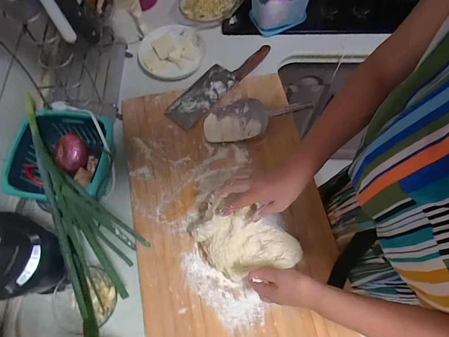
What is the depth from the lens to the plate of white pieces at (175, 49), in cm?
71.6
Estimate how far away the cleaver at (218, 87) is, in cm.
67.1
